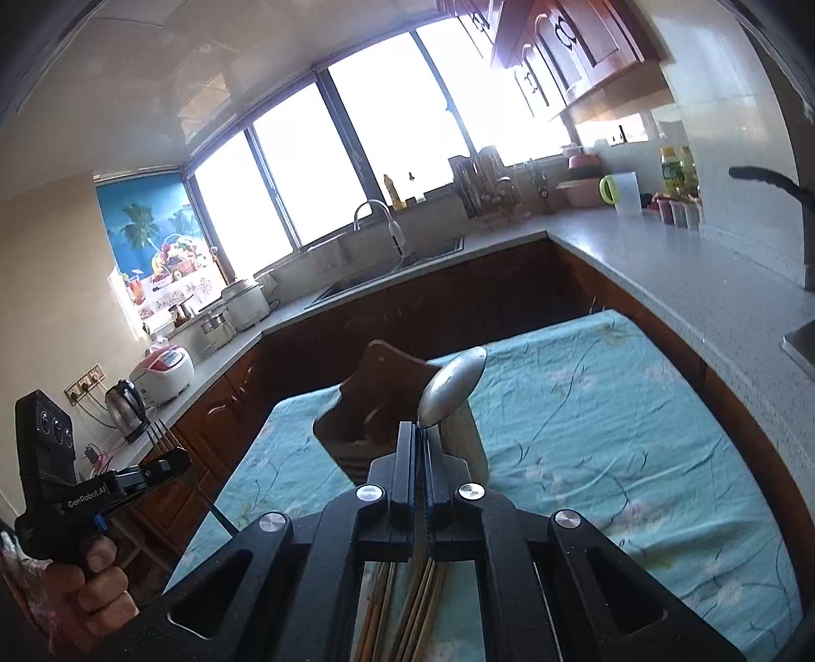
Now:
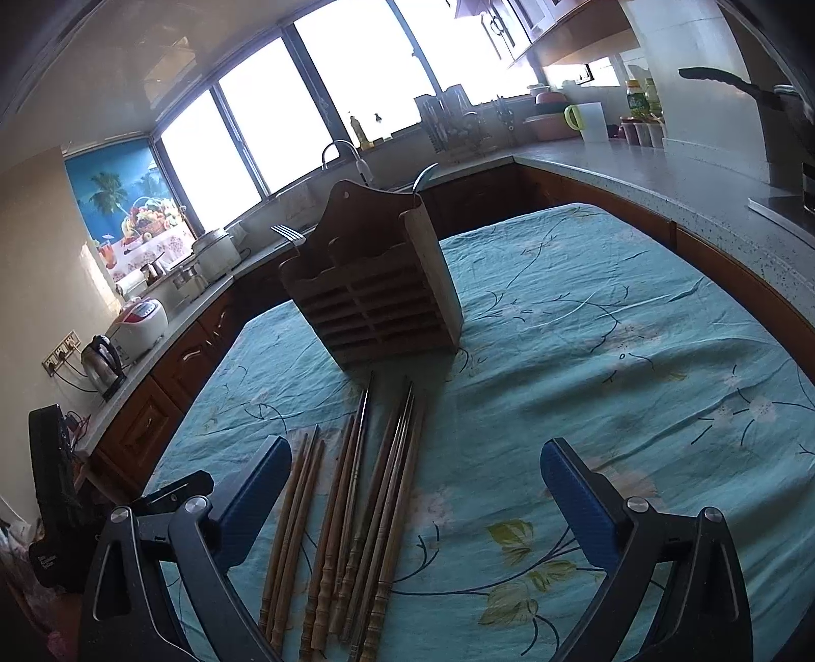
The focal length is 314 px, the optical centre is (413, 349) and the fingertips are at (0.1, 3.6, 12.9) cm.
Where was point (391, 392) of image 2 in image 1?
[418, 545]
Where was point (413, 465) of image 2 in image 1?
[432, 618]
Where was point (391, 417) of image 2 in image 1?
[417, 568]
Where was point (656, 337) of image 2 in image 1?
[658, 521]
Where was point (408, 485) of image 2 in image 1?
[427, 634]
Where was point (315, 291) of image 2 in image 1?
[350, 454]
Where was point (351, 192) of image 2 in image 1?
[386, 357]
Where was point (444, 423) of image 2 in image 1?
[461, 584]
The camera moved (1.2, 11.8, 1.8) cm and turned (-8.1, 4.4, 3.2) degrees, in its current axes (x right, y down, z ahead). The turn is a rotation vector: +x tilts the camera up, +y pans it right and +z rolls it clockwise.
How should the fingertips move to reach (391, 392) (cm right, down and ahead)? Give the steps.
Match in image 1: (418, 545)
Lens distortion: too large to triangulate
Estimated depth ≈ 28.0 cm
Right of the camera = (x − centre x) × depth / focal length = (391 − 413) × 28.0 / 314 = -2.0 cm
Down from the camera = (y − centre y) × depth / focal length = (392 − 349) × 28.0 / 314 = 3.8 cm
Offset = (right, down, depth) − fingertips = (-2.0, 3.8, 28.0) − (0.1, 3.6, 12.9) = (-2.1, 0.2, 15.1) cm
Between the fingers? no
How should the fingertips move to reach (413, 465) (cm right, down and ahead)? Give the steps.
Match in image 1: (432, 618)
Lens distortion: too large to triangulate
Estimated depth ≈ 20.8 cm
Right of the camera ≈ 0.0 cm
Down from the camera ≈ 8.0 cm
Offset = (right, down, depth) − fingertips = (0.0, 8.0, 20.8) − (0.1, 3.6, 12.9) = (-0.1, 4.4, 7.9) cm
Between the fingers? no
